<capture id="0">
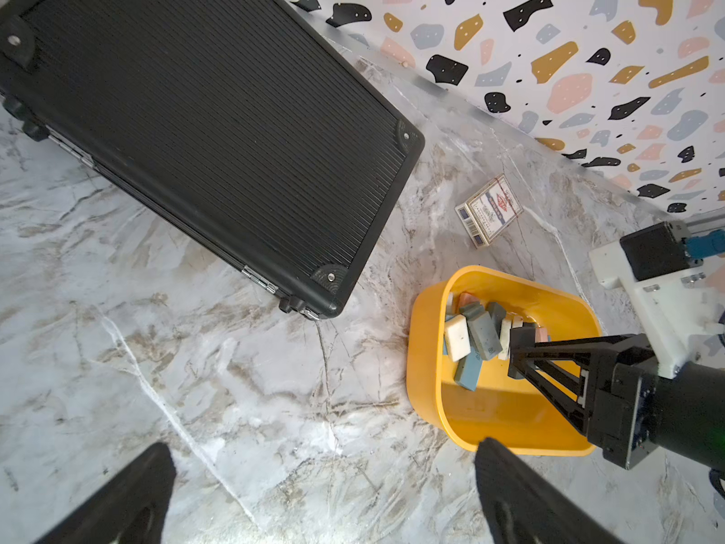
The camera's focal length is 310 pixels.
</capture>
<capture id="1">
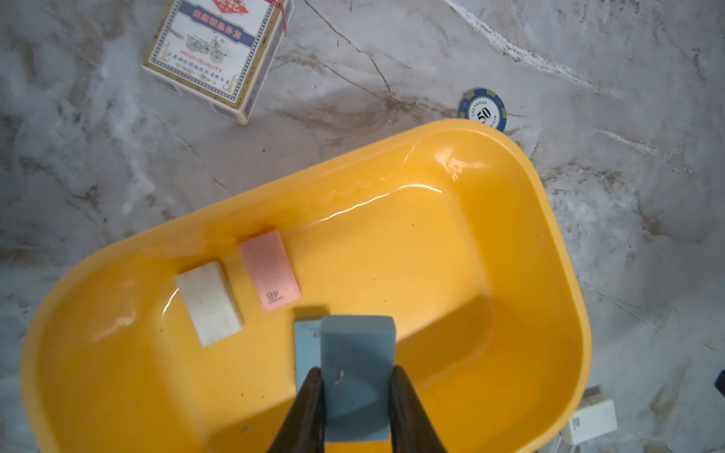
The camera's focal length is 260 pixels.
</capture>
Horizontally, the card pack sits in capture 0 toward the right.
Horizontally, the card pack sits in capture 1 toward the left.
